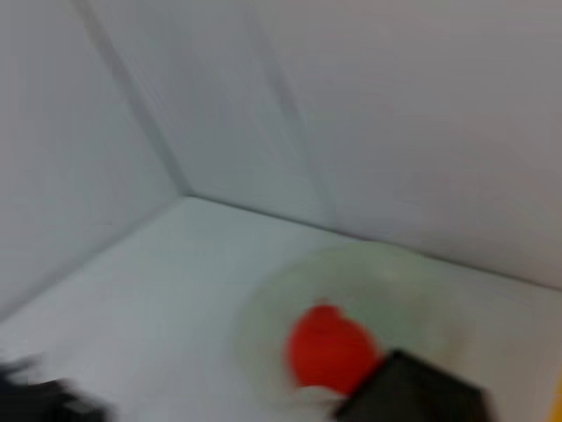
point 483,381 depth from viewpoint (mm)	454
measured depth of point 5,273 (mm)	860
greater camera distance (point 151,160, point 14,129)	point 151,160
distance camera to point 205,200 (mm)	941
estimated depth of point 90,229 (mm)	937
